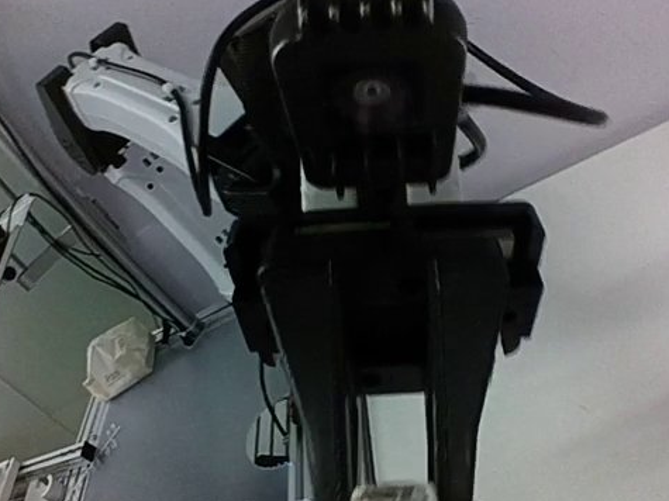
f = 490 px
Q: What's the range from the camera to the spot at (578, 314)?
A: 0.454 meters.
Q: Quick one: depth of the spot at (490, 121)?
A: 0.612 meters.
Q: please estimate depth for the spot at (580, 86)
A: 0.590 meters.
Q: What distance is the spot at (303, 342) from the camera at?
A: 0.123 meters.
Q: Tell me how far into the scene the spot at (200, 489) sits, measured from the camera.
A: 0.537 meters.
